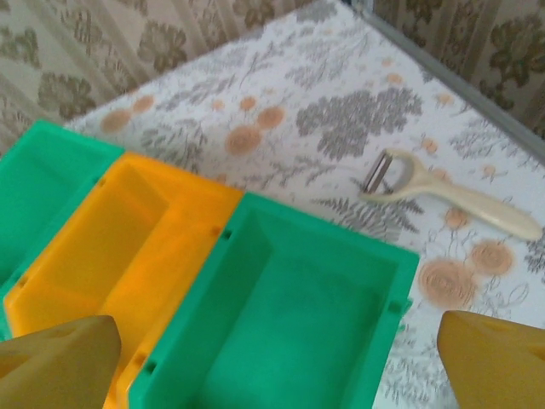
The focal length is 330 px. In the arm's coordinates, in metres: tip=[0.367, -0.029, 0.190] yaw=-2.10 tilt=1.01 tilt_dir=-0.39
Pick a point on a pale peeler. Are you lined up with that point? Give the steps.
Pale peeler: pixel (451, 192)
Where the gripper would land if it went straight down: (329, 377)
Gap right in the image ≈ 0.113 m
Gap up in the image ≈ 0.128 m
Image right, in the arm's axes = (cos(yaw), sin(yaw)) = (cos(-2.10), sin(-2.10)) = (-0.505, -0.863)
Image up, in the arm's axes = (-sin(yaw), cos(yaw)) = (0.863, -0.505)
Move = gap right × image right + gap up × image up = 0.113 × (-0.505, -0.863) + 0.128 × (0.863, -0.505) = (0.053, -0.162) m
Target = tip + move = (0.367, -0.029) + (0.053, -0.162) = (0.420, -0.191) m
Length of the move = √(0.053² + (-0.162)²) = 0.170 m
Lined up (within 0.02 m)? 0.170 ≥ 0.02, so no
